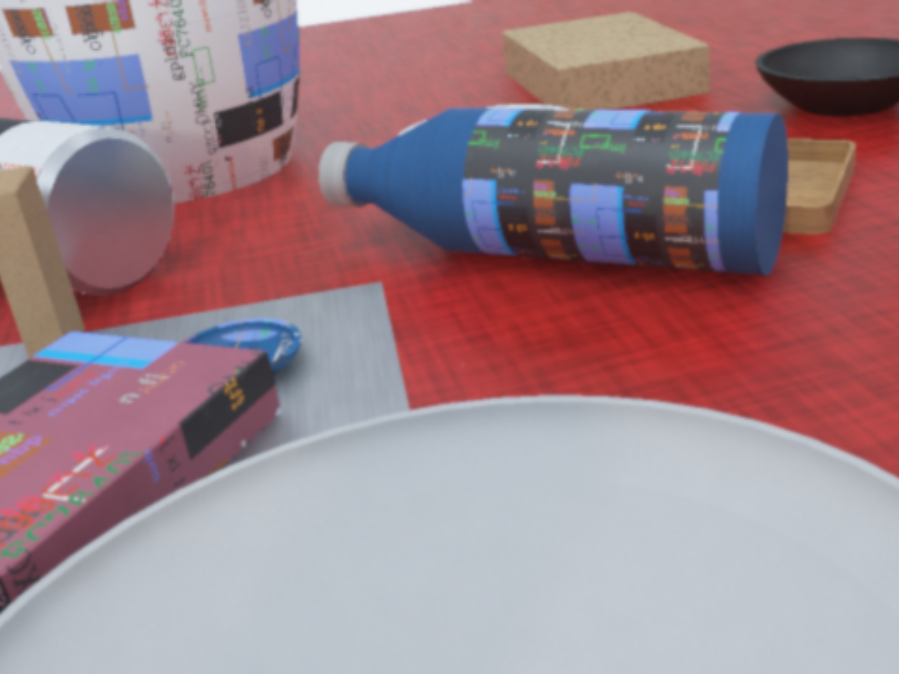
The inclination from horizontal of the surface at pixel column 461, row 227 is 71 deg.
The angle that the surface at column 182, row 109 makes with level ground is 79 deg.
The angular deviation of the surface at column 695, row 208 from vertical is 9 deg.
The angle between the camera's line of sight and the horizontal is 26 deg.
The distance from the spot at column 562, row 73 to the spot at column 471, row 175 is 0.243 m.
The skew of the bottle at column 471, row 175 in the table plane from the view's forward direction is 60 deg.
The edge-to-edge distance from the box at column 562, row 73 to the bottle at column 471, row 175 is 0.176 m.
